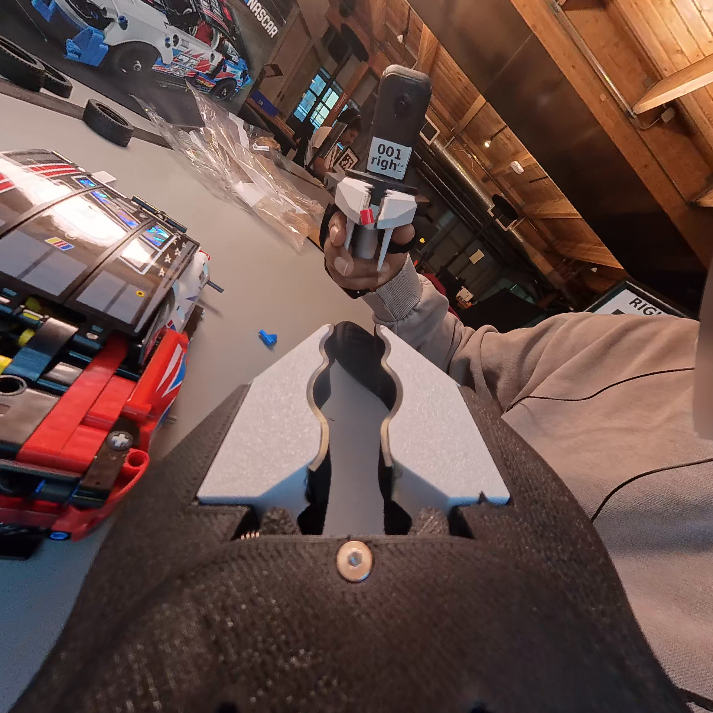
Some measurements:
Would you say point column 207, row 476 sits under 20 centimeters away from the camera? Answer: yes
